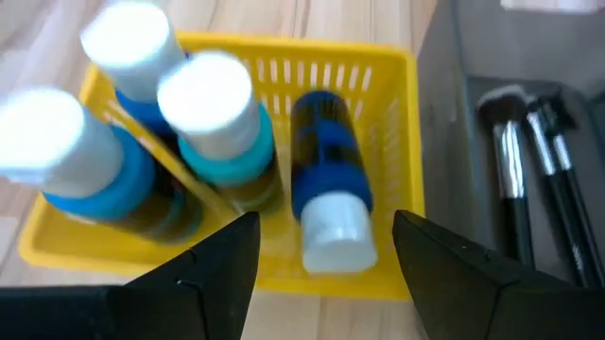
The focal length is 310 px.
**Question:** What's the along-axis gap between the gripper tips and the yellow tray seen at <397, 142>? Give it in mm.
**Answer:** 43 mm

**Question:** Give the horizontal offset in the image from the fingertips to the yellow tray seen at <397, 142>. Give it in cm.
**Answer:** Right 3.3 cm

